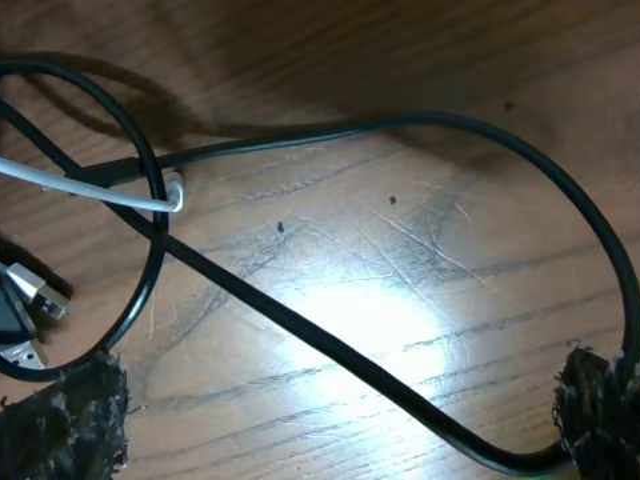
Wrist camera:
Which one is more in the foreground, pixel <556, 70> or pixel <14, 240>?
pixel <556, 70>

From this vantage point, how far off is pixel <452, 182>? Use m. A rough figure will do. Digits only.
0.16

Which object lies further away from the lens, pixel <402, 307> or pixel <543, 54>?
pixel <402, 307>

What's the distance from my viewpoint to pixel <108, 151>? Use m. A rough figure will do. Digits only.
0.16

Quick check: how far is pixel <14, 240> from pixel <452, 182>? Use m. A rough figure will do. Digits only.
0.17

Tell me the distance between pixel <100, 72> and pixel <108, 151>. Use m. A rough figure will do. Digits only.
0.03

